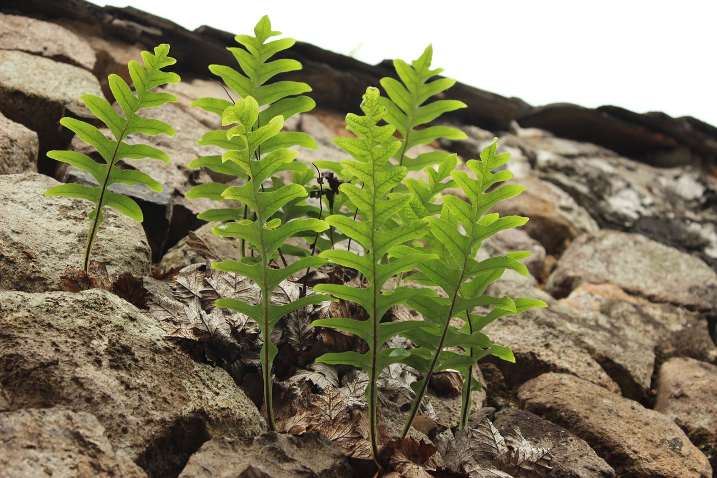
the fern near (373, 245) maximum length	22.3 cm
